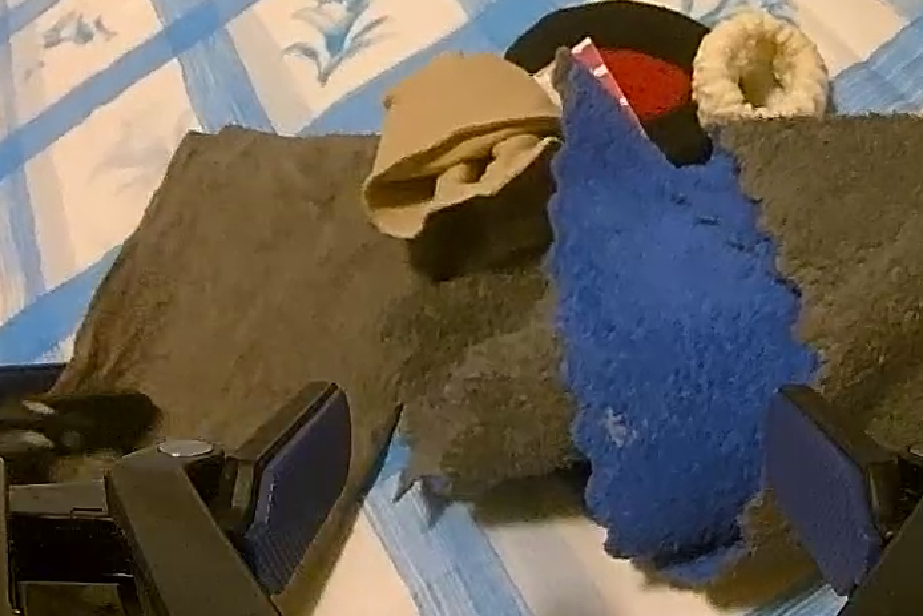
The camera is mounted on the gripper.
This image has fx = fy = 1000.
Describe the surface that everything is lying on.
The things are lying on a white and blue covering with a pattern of crossing bands and floral shapes.
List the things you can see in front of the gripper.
I can see some fuzzy brown cloths, a fuzzy blue cloth, a folded tan item, a round black and red item, and a fluffy cream ring.
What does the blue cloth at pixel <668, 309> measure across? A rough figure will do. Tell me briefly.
The blue cloth at pixel <668, 309> measures 6cm across.
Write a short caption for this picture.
Gripper over assorted soft fabrics
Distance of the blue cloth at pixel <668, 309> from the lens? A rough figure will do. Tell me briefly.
Seen from the camera, the blue cloth at pixel <668, 309> lies at a depth of 22cm.
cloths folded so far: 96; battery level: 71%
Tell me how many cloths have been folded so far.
So far, 96 cloths have been folded.
